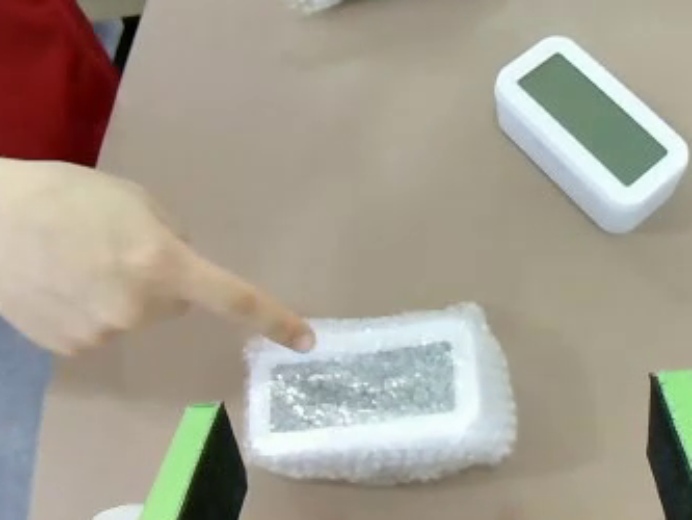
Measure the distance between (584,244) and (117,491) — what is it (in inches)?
14.10

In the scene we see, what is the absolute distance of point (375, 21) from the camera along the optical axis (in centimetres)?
59.0

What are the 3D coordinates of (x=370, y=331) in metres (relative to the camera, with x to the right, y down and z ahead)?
(0.014, 0.041, 0.430)

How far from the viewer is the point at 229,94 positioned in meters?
0.590

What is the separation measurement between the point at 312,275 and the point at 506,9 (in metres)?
0.265

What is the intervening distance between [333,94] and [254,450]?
0.921 ft

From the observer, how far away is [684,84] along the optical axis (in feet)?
1.703

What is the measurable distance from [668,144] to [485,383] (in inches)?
7.91

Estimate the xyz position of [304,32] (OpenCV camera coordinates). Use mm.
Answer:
(-36, -185, 599)

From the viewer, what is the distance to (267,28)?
609mm

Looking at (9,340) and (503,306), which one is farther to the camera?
(9,340)

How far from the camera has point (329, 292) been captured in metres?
0.511

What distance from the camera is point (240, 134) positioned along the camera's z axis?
57.3 cm

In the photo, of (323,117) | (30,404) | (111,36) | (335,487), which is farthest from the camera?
(111,36)

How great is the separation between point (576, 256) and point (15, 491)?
4.665ft

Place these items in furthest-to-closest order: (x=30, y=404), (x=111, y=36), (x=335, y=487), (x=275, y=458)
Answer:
(x=111, y=36)
(x=30, y=404)
(x=335, y=487)
(x=275, y=458)

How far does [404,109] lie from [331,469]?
27.3 cm

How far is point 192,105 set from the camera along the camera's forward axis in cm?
59.3

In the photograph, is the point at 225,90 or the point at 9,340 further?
the point at 9,340

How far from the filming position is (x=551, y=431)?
1.470ft

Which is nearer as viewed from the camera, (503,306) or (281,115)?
(503,306)

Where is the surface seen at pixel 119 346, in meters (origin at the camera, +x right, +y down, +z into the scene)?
(-0.162, 0.063, 0.524)

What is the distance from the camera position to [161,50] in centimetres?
62.1
